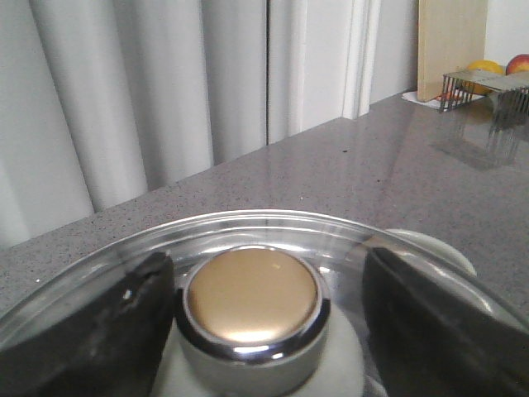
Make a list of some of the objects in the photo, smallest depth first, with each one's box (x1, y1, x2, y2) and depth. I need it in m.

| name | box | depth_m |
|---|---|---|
| wooden cutting board | [417, 0, 488, 102] | 0.857 |
| orange fruit | [466, 60, 503, 95] | 0.922 |

